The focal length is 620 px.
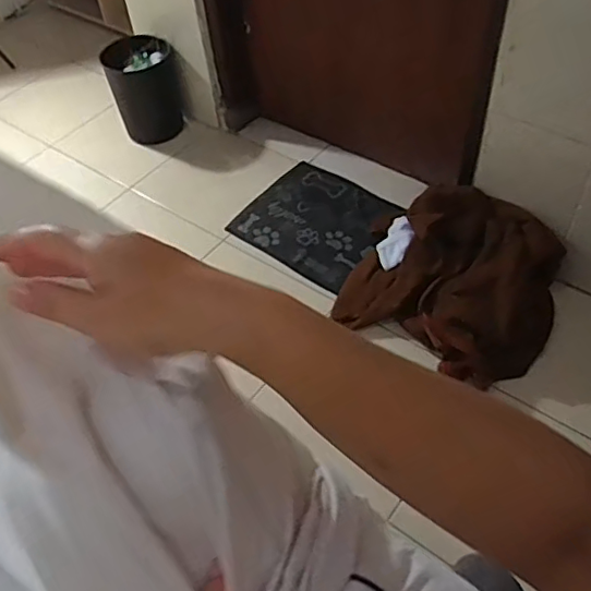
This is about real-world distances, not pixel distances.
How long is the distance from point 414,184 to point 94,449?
4.763 ft

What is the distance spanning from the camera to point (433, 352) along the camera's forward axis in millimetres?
1408

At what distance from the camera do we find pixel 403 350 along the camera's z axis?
1426 millimetres

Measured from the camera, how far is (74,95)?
6.823ft

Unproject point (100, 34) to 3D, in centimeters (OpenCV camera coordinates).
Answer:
(-71.6, -96.1, 226.3)

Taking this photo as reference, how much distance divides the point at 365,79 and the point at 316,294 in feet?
2.038

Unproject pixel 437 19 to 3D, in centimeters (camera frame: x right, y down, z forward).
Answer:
(31.9, -62.0, 137.9)

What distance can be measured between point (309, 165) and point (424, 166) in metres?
0.368

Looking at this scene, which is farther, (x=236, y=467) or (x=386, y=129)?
(x=386, y=129)

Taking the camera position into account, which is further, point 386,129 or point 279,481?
point 386,129

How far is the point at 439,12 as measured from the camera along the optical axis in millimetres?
1367

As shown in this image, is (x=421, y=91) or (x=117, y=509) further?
(x=421, y=91)

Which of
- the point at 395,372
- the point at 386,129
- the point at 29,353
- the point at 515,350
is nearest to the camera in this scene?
the point at 395,372

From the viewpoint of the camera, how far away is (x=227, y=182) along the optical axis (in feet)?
6.044

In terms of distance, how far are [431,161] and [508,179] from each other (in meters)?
0.265

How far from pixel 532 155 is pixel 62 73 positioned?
1597mm

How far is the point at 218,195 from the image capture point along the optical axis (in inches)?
71.23

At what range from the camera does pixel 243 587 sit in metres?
0.335

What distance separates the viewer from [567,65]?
1267 millimetres

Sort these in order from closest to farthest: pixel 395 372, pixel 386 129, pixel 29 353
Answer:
pixel 395 372 → pixel 29 353 → pixel 386 129

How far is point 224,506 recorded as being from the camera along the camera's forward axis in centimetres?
33.3

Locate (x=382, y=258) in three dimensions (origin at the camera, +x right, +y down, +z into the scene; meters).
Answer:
(0.210, -0.089, 1.493)

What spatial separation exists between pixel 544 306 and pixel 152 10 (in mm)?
1369
